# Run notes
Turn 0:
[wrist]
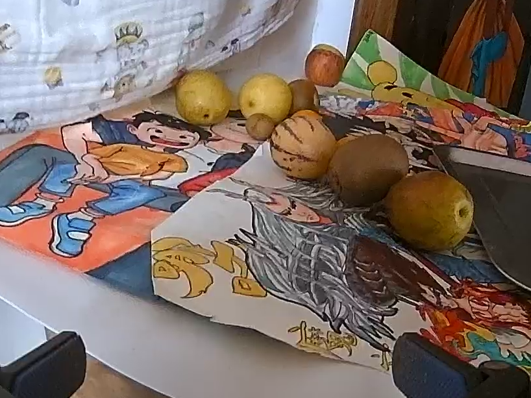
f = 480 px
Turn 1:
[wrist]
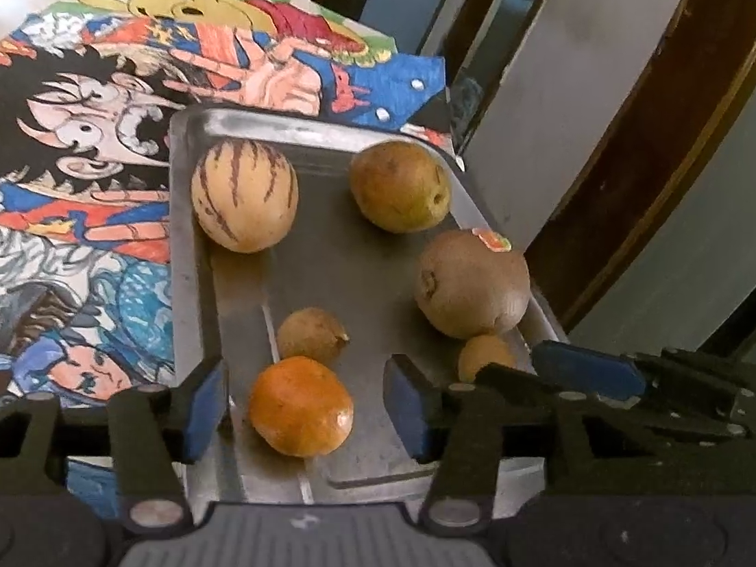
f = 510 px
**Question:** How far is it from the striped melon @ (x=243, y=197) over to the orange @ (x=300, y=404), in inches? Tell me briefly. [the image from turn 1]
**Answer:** Estimated: 3.8 in.

